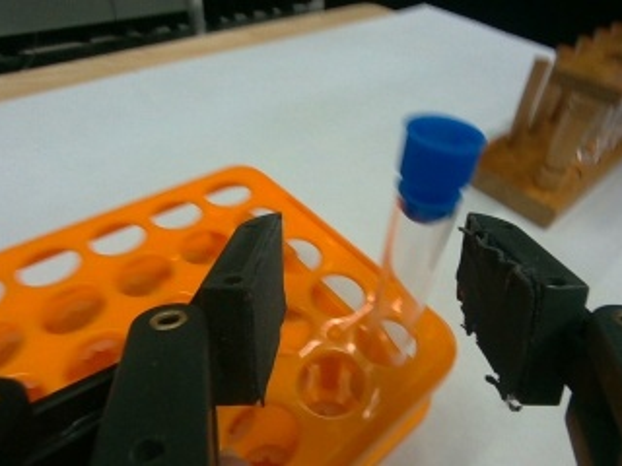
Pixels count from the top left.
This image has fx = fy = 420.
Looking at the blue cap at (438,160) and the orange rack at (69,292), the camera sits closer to the blue cap.
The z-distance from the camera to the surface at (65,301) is 136 mm.
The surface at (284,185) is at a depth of 260 mm.
